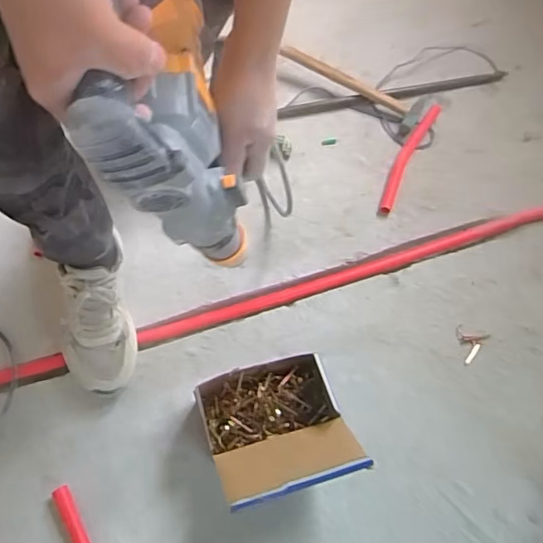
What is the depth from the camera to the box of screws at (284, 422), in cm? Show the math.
Edges: (208, 449), (338, 408)
Actual span across the line of sight ~ 18.2 cm
Span in the image = sqrt((338 - 208)**2 + (449 - 408)**2) = 136 px
Focal length ~ 530 px
Depth = focal length * actual span / span in the image = 530 * 18.2 / 136 = 70.9 cm
